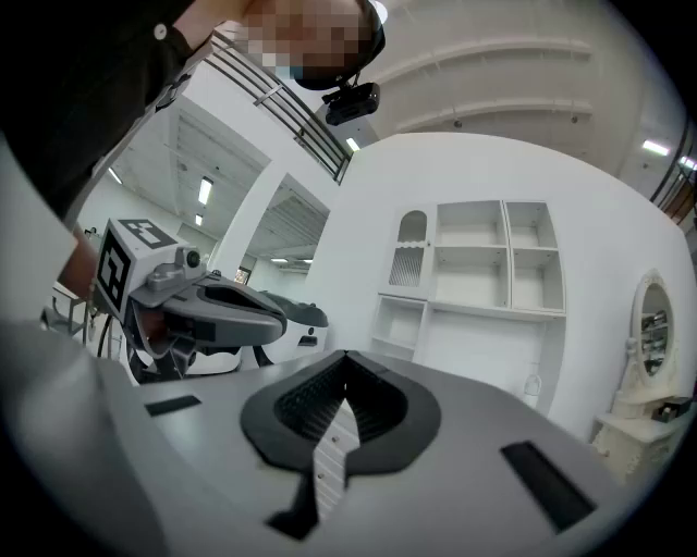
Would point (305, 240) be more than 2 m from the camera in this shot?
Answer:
yes
